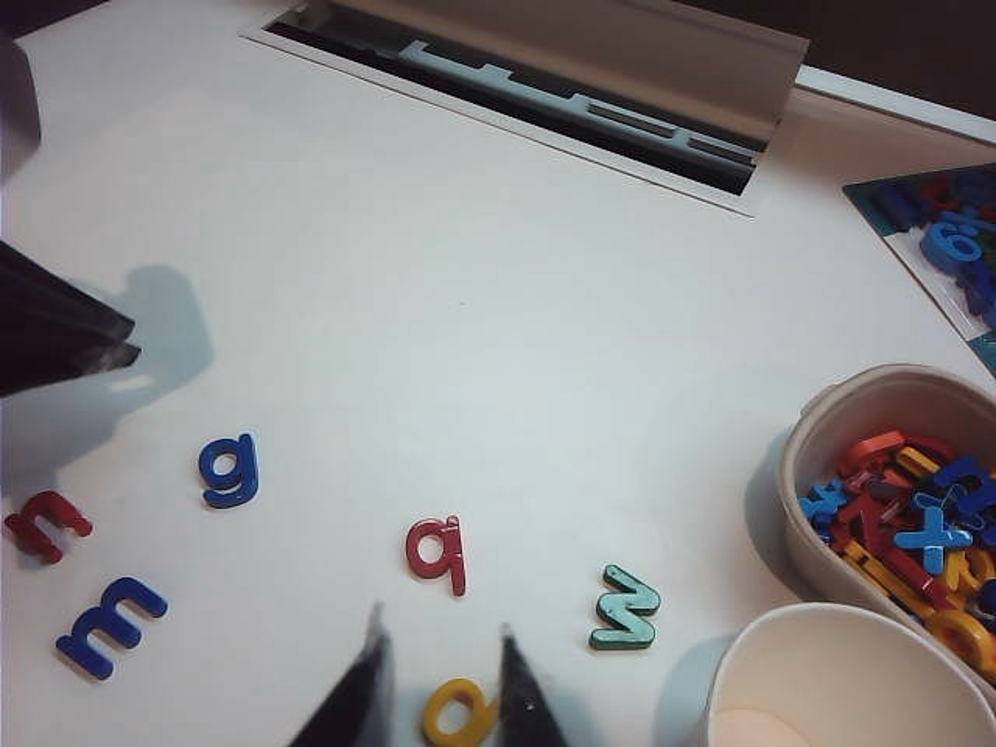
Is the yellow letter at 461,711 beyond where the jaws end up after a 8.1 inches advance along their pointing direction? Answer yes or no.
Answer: no
